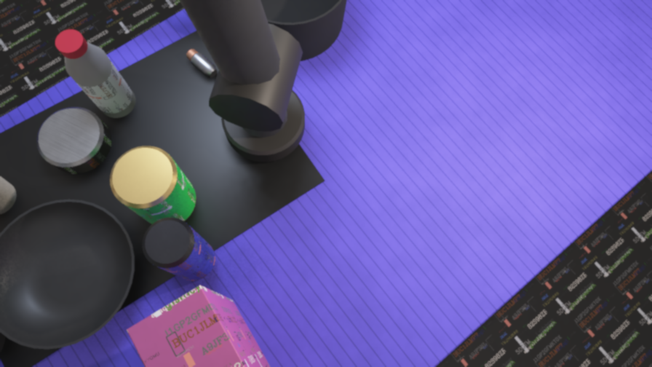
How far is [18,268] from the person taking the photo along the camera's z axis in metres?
0.594

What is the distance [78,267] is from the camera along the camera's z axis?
60.6cm

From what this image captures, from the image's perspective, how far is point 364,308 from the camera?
616 millimetres

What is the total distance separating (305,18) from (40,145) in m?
0.409

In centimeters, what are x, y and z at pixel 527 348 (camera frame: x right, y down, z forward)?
(59.0, 48.2, 140.4)

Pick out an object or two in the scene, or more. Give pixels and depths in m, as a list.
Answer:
- can (152, 185): 0.534 m
- bowl (62, 273): 0.603 m
- plug (201, 63): 0.681 m

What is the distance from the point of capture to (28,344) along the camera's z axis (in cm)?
54.4

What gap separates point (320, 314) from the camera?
2.004ft

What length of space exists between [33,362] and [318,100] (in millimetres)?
492

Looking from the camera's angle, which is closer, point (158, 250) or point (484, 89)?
point (158, 250)

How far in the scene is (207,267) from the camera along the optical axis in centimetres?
58.5

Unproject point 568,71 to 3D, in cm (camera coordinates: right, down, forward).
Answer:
(37.1, -17.1, 73.4)

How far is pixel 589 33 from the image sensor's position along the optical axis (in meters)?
0.756

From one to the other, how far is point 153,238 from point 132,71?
31.4 cm

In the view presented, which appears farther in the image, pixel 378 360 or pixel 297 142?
pixel 297 142

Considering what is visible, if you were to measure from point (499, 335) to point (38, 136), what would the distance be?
4.222 feet

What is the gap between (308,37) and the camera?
66.1 cm

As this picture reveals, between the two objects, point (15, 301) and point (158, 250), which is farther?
point (15, 301)
